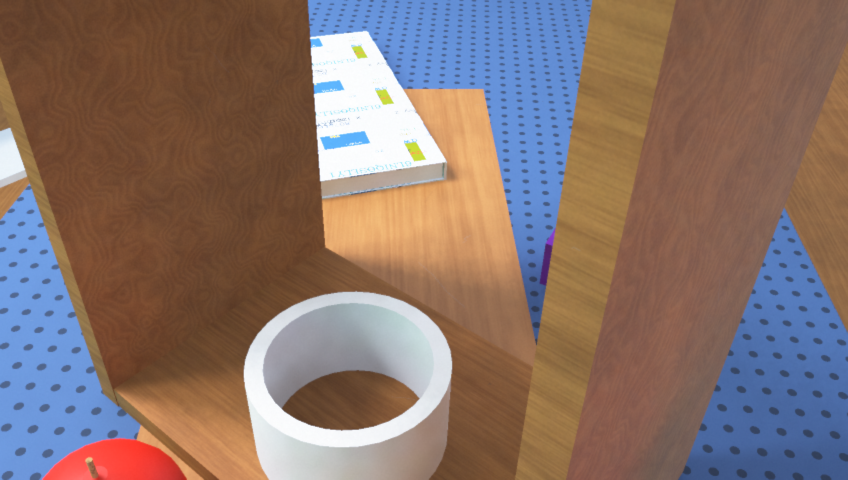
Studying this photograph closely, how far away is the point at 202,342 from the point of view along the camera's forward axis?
42.4 cm

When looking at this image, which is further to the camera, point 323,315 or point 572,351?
point 323,315

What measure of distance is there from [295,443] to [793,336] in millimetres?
301

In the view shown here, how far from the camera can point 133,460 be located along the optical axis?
0.314 meters

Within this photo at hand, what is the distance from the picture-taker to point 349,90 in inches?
25.33

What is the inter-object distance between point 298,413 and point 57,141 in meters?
0.168

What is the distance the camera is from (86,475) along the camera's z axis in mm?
305

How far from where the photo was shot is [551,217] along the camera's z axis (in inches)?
21.35

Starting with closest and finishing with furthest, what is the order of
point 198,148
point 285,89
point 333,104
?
point 198,148, point 285,89, point 333,104

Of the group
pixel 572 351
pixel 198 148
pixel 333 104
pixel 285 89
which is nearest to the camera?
pixel 572 351

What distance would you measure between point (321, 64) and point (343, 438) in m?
0.431

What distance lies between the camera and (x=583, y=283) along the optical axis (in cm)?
15.3

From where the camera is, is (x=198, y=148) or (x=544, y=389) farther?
(x=198, y=148)

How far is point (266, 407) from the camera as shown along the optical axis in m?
0.331

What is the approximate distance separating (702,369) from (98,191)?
0.258 m

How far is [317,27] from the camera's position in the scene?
0.778m

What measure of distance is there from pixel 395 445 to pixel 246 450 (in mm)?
87

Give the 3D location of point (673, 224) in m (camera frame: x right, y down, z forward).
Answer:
(0.053, -0.003, 0.167)

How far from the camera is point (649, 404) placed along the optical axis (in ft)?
0.767

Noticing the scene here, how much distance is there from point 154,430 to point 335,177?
0.725ft

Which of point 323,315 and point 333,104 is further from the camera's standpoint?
point 333,104

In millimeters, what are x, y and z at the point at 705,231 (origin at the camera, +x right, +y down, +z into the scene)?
(70, -2, 195)

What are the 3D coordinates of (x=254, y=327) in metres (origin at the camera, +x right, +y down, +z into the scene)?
(-0.093, 0.048, 0.434)
